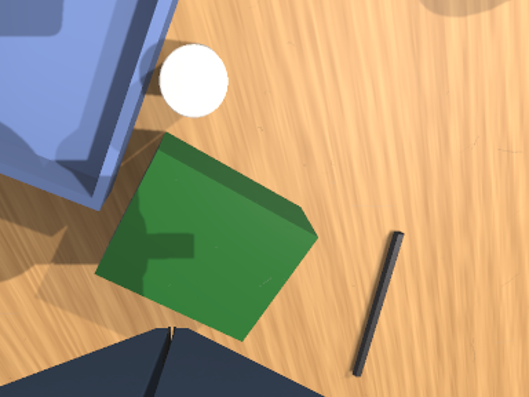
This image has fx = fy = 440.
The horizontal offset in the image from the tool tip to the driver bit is 90 mm to the right.
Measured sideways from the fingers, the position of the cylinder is 5 mm to the right.
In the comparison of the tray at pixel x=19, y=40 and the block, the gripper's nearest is the block.
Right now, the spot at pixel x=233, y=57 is 114 mm from the gripper tips.
